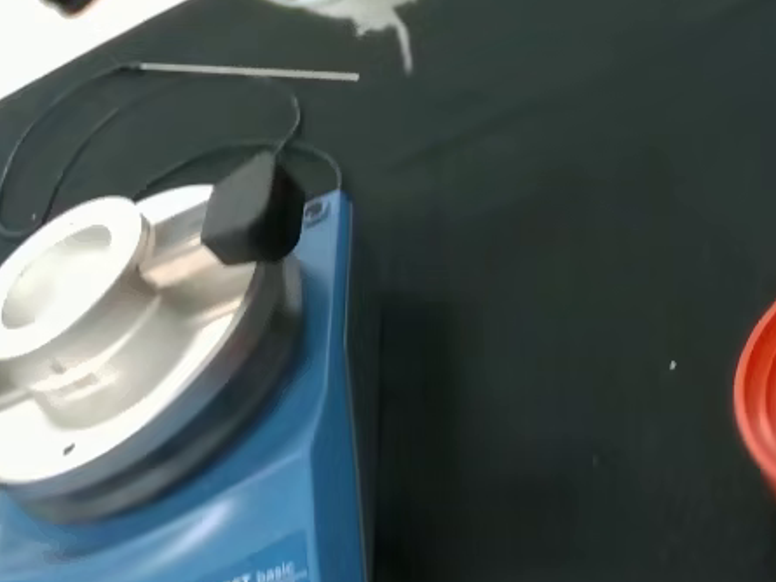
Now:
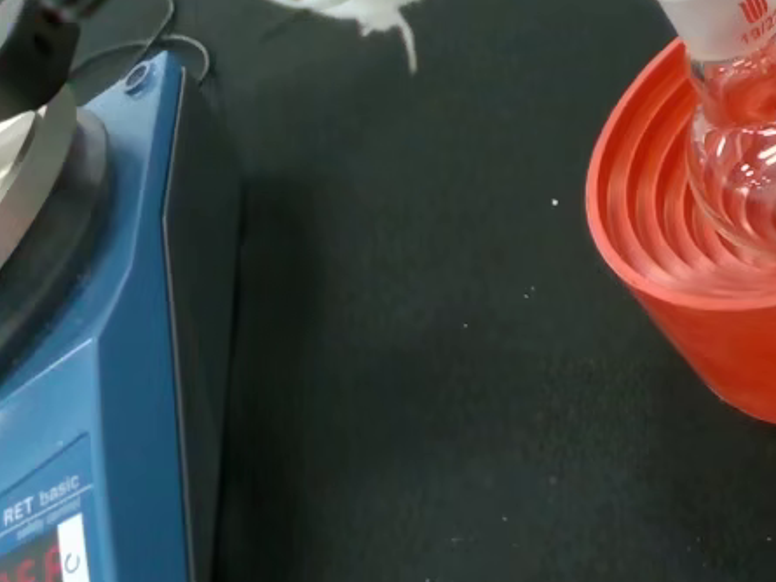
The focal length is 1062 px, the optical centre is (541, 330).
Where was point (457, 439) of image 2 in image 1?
[590, 560]
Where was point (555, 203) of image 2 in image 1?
[673, 365]
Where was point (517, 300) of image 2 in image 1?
[640, 446]
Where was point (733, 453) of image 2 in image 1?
out of view
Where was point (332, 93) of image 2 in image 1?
[462, 226]
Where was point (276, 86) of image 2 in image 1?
[408, 209]
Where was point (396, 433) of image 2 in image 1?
[535, 546]
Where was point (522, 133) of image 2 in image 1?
[642, 296]
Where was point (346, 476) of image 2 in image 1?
[490, 578]
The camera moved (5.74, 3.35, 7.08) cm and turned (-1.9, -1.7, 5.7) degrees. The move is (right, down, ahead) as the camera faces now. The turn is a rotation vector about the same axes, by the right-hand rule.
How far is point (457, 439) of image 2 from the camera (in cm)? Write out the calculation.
Match in image 1: (590, 560)
Lens distortion: small
With the camera's turn undone = (590, 560) rotated by (1.9, 1.7, -5.7) degrees = (642, 516)
Shift in x = 642 - 457 = 185 px
Pixels from centre = 642 - 541 = 101 px
Depth = (focal length * move right - pixels from centre * move ahead) / shift = (1062 * 5.74 - 101 * 7.08) / 185 = (6095.88 - 715.08) / 185 = 5380.8 / 185 = 29.1 cm
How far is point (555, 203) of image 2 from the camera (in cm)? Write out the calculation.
Match in image 1: (673, 365)
Lens distortion: small
With the camera's turn undone = (673, 365) rotated by (1.9, 1.7, -5.7) degrees = (706, 315)
Shift in x = 706 - 555 = 151 px
Pixels from centre = 706 - 541 = 165 px
Depth = (focal length * move right - pixels from centre * move ahead) / shift = (1062 * 5.74 - 165 * 7.08) / 151 = (6095.88 - 1168.2) / 151 = 4927.68 / 151 = 32.6 cm
